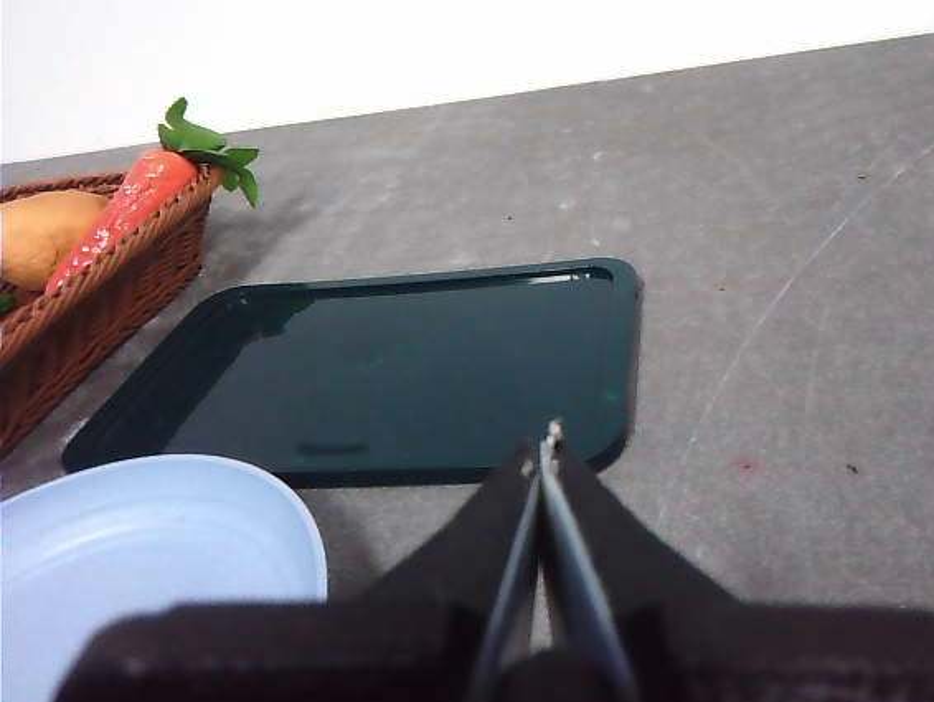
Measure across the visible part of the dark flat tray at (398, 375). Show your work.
Real size ≈ 27.2 cm
Edge pixels: (105, 403), (638, 362)
Size in pixels = √((638 − 105)² + (403 − 362)²) = 535 px
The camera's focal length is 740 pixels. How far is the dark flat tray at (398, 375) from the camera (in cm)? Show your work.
Distance = focal length × real size ÷ size in pixels = 740 × 27.2 ÷ 535 = 37.6 cm
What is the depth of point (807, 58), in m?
0.67
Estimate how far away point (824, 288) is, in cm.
37.0
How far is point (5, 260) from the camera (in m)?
0.47
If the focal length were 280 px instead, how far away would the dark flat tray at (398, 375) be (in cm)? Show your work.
Distance = focal length × real size ÷ size in pixels = 280 × 27.2 ÷ 535 = 14.2 cm
